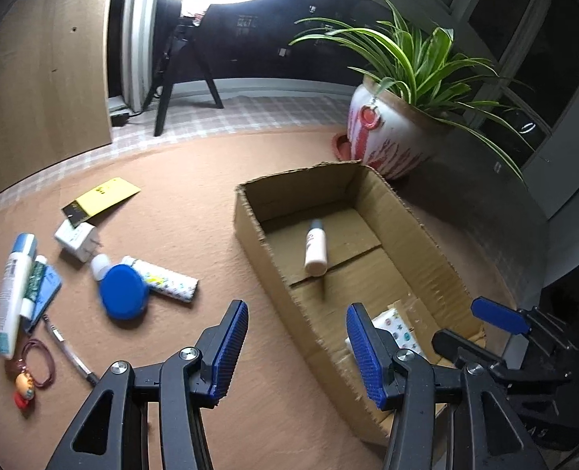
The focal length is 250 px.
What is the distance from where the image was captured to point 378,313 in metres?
0.241

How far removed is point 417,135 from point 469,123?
54.02 inches

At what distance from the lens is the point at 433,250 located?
0.791ft

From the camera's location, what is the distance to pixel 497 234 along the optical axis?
43.2 cm

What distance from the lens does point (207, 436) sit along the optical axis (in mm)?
142

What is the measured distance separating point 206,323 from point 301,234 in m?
0.139

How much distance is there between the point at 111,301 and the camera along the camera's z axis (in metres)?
0.171

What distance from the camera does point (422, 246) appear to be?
0.252m

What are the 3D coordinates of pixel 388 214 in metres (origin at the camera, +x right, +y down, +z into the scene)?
(0.119, -0.025, 0.281)

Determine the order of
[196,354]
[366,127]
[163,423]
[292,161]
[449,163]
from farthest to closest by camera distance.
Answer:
[449,163] > [292,161] > [366,127] > [196,354] > [163,423]

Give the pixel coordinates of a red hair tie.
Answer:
[40,362]

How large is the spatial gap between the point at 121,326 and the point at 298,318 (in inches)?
6.33

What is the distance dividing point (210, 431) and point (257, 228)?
0.173 m

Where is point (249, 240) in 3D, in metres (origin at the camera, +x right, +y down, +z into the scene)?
(-0.036, 0.004, 0.220)

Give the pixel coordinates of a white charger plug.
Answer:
(76, 240)

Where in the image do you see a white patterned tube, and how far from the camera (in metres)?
(166, 280), 0.203 metres

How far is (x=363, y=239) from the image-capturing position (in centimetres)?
29.3

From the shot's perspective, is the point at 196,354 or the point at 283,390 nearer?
the point at 196,354

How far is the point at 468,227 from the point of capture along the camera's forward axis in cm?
39.7

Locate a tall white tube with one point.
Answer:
(14, 292)

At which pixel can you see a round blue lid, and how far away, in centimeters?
(124, 292), 17.7 centimeters

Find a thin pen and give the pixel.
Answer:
[70,352]

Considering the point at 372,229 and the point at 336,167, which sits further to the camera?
the point at 372,229
